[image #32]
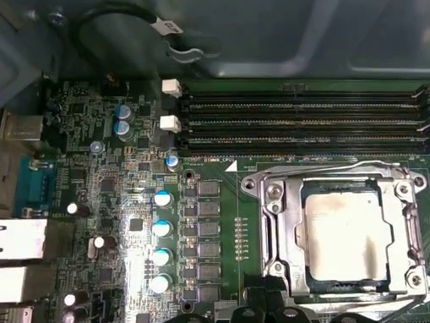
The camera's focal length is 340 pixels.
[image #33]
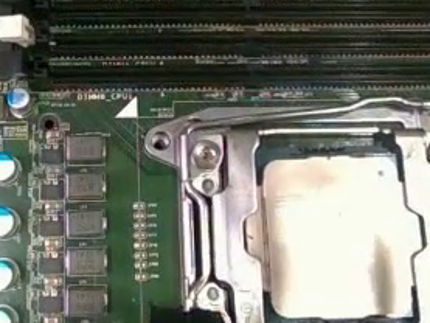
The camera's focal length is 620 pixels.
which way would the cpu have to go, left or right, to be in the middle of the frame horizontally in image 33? left
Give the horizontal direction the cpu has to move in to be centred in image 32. left
